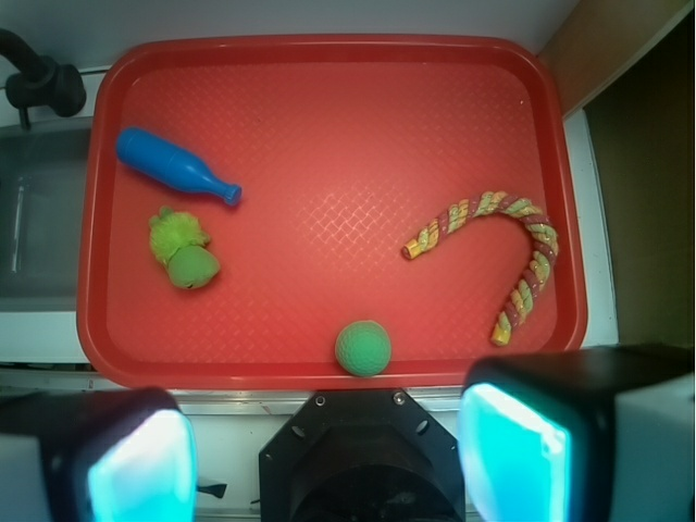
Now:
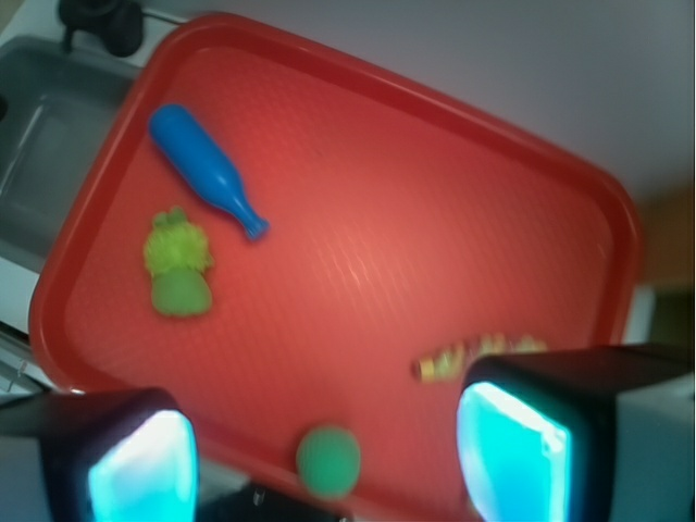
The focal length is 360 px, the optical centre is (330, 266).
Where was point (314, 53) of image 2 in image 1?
[223, 45]
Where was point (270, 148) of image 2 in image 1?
[218, 132]
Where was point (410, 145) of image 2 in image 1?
[329, 84]
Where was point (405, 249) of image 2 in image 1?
[358, 165]
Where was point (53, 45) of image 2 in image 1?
[14, 127]
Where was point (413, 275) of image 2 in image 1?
[373, 182]
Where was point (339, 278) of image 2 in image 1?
[315, 209]
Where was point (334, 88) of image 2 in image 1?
[250, 66]
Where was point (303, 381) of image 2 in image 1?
[319, 300]
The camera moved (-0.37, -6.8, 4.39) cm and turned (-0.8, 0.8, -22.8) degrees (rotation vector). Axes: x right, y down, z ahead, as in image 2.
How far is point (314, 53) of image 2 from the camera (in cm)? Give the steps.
Same point in image 1: (223, 45)
Lens distortion: too large to triangulate
Depth by eye ~ 28.9 cm
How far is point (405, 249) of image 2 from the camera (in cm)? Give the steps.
Same point in image 1: (358, 165)
Lens distortion: small
Without the rotation = (358, 165) rotated by (0.8, -0.8, 22.8) degrees = (391, 178)
Parallax in y = 178 - 249 = -71 px
Pixels from centre = 178 - 266 = -88 px
Depth = (focal length * move down - pixels from centre * move ahead) / parallax = (360 * (-6.8) - (-88) * 4.39) / (-71) = (-2448 - (-386.32)) / (-71) = -2061.68 / (-71) = 29.0 cm
